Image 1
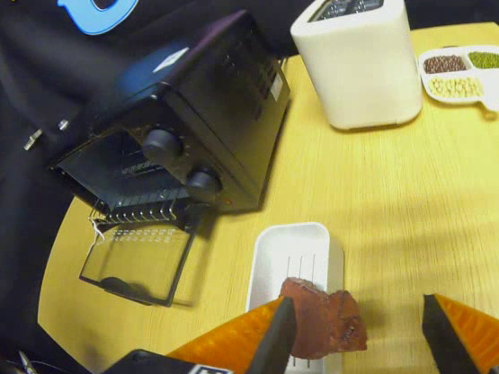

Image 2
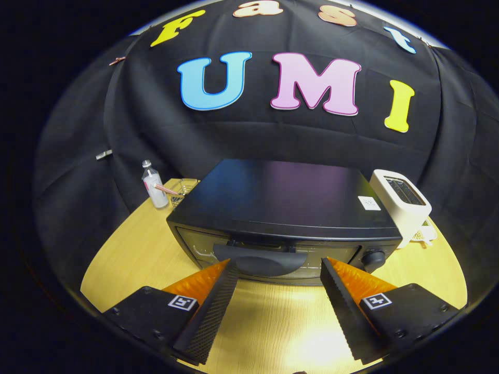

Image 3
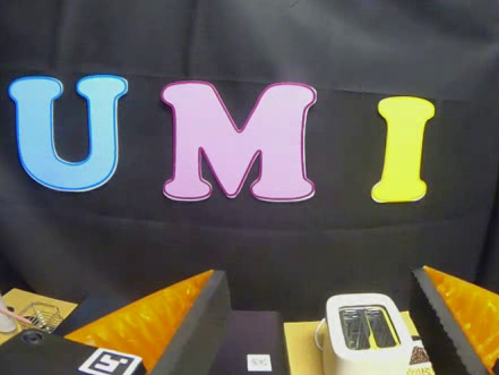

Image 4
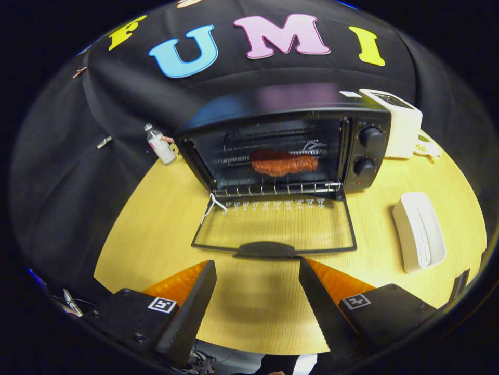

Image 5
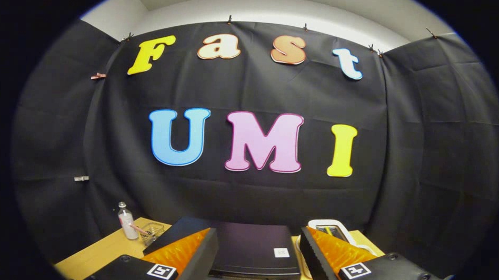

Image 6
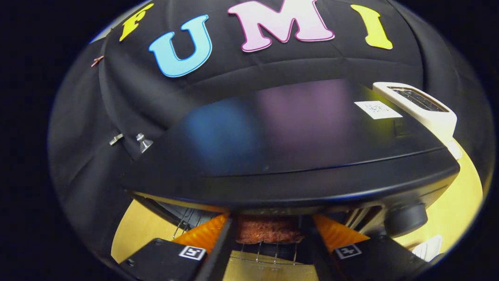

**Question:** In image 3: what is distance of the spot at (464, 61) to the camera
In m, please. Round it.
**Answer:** approximately 0.81m

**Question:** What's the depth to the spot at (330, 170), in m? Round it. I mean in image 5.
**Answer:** approximately 0.79m

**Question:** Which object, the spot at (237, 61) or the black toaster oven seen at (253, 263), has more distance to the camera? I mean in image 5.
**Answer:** the spot at (237, 61)

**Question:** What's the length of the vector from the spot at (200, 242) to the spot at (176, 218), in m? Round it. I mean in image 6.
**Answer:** approximately 0.17m

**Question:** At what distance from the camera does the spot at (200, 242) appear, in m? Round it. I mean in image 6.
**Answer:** approximately 0.08m

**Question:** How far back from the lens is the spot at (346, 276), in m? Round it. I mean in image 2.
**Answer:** approximately 0.09m

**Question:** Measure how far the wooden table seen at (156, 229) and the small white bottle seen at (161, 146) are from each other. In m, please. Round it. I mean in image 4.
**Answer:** approximately 0.34m

